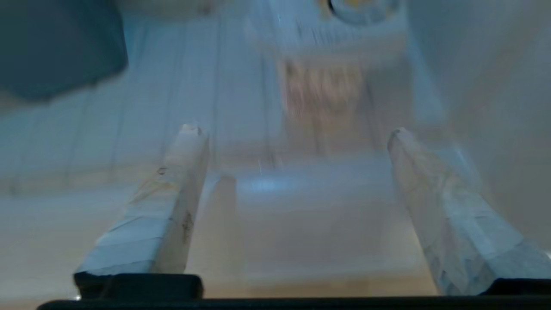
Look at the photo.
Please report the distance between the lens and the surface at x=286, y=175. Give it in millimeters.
It's 137 mm away.
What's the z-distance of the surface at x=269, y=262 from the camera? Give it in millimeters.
I'd say 126 mm.
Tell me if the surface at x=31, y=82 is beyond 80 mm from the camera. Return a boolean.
true
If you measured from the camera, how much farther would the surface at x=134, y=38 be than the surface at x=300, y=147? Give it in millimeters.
Approximately 74 mm.
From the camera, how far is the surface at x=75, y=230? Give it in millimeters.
Roughly 141 mm from the viewpoint.
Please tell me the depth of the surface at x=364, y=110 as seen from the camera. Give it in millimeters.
It's 148 mm away.
